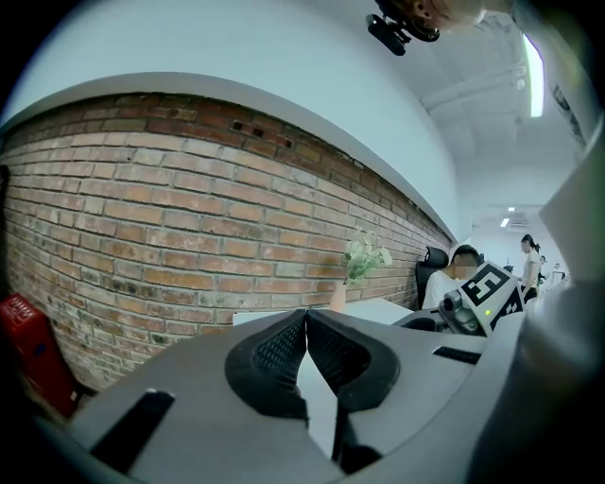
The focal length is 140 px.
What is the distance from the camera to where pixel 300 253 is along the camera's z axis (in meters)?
0.519

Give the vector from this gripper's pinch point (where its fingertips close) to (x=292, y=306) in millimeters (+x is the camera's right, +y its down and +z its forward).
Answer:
(-49, 198, 405)

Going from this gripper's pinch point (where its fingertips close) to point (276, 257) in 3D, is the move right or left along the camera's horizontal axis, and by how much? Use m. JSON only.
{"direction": "left", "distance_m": 0.099}

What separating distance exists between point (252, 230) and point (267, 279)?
172mm

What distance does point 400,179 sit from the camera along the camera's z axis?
63.1 cm

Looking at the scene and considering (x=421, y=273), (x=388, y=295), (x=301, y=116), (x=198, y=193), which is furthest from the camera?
(x=421, y=273)

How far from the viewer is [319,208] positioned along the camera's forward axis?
547 millimetres

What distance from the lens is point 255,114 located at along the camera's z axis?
0.404m

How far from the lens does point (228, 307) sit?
41.0cm

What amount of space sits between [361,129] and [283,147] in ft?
1.023

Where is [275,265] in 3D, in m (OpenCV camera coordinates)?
(-0.095, 0.083, 0.479)

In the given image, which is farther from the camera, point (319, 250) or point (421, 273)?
point (421, 273)

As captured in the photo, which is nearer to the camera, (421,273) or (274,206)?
(274,206)

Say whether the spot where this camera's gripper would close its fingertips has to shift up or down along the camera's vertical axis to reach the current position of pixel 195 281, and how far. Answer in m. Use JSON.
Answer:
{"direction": "down", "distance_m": 0.069}

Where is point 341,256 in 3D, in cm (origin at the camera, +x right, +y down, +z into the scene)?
(16.9, 6.9, 61.2)

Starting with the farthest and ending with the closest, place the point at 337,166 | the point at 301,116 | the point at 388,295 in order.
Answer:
the point at 388,295
the point at 337,166
the point at 301,116

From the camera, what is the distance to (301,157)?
499 millimetres

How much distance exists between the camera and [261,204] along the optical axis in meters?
0.445

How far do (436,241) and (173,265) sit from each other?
216.0cm

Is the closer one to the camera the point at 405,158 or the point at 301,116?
the point at 301,116

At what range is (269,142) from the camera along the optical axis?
17.35 inches

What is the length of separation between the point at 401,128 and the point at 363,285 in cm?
91.4

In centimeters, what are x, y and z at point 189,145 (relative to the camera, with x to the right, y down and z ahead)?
(-35.3, -29.8, 32.4)

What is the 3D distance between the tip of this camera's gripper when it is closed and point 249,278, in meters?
0.384

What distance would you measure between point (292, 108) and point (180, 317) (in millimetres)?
748

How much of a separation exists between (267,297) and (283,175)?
43.0cm

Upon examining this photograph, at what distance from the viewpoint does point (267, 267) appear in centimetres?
46.5
